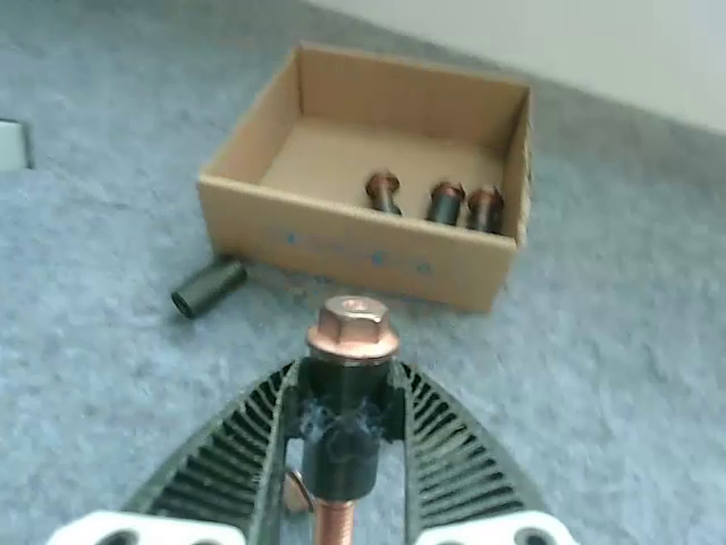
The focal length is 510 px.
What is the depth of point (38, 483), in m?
0.199
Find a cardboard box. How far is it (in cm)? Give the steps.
Location: (340, 251)
Opposite edges: (230, 138), (528, 204)
Size in the image = √((528 - 230)² + (204 - 138)²) = 305 px
Real size ≈ 15.9 cm
Depth = focal length · real size / size in the image = 510 · 15.9 / 305 = 26.6 cm
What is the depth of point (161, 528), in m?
0.070
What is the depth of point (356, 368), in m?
0.108
